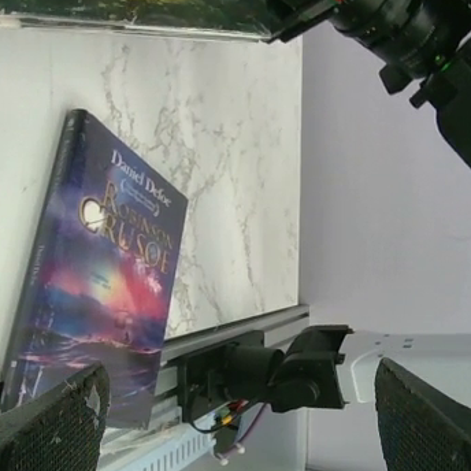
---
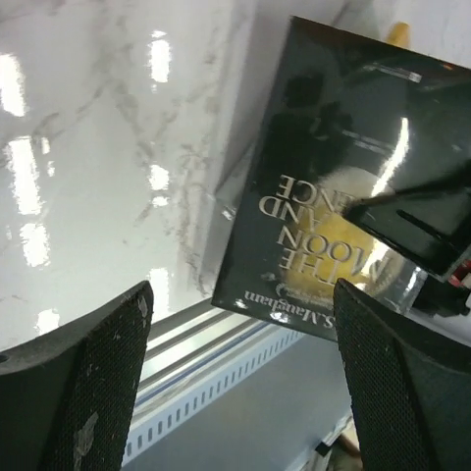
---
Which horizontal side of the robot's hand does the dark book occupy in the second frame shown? right
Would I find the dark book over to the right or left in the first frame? left
